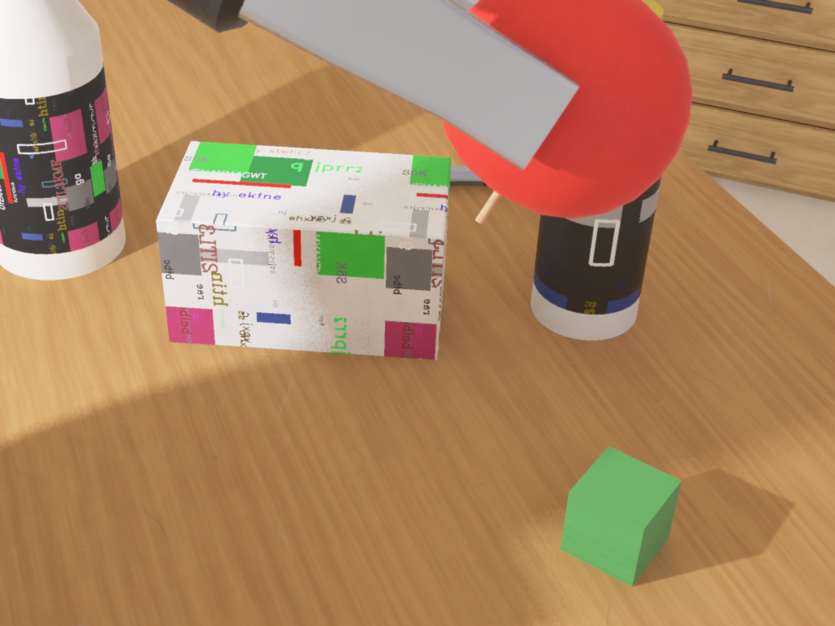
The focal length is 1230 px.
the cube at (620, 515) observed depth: 44.2 cm
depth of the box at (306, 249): 52.6 cm
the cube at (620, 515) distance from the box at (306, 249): 17.8 cm
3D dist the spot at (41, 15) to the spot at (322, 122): 23.0 cm
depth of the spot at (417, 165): 56.6 cm
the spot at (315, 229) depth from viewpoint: 52.0 cm
